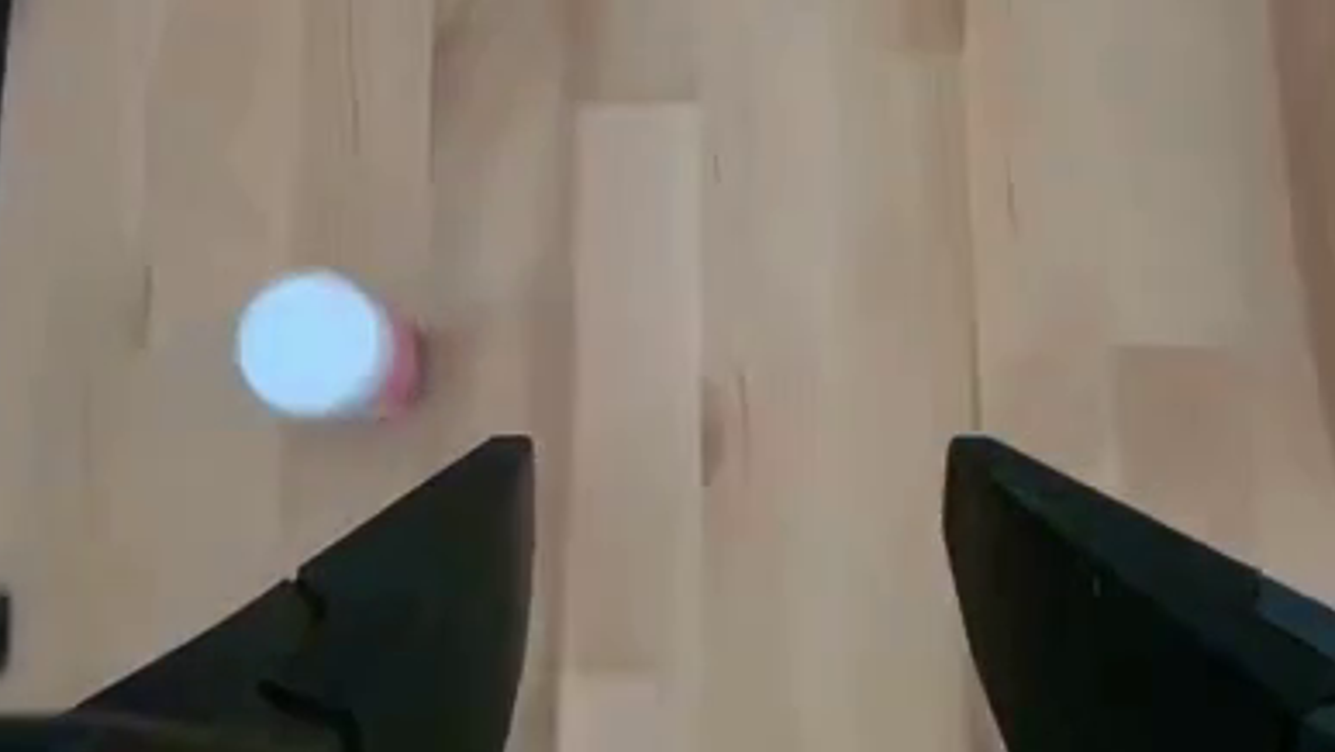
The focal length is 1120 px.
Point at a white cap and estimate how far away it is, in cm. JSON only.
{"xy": [315, 346], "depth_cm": 29.4}
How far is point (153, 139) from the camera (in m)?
0.381
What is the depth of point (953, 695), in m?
0.356
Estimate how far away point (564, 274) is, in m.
0.375
